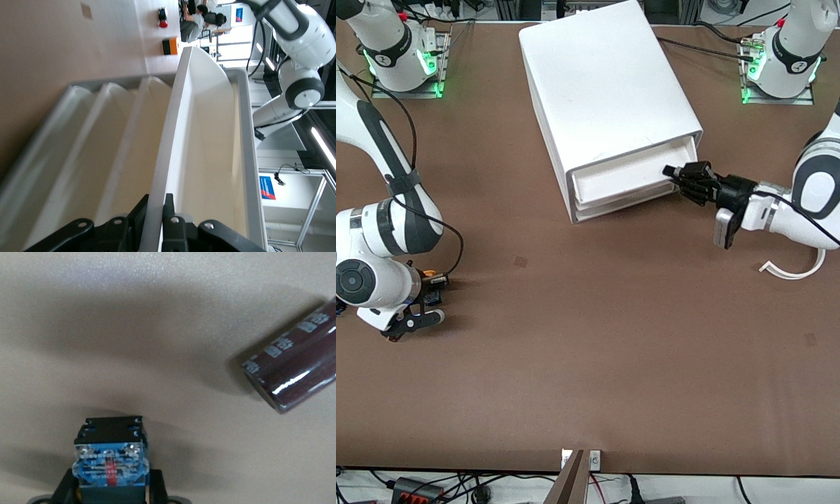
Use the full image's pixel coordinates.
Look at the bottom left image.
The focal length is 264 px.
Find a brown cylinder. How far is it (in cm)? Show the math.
Location: (305, 353)
Opposite edges: (293, 327), (331, 382)
Size in pixels = sqrt((331 - 293)^2 + (382 - 327)^2) = 67 px
Actual size ≈ 2.8 cm
Distance = focal length * actual size / size in pixels = 264 * 2.8 / 67 = 11.0 cm
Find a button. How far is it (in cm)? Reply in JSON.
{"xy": [111, 463], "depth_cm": 12.7}
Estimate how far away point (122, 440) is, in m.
0.127
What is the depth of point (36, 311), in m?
0.130
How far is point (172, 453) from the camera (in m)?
0.154
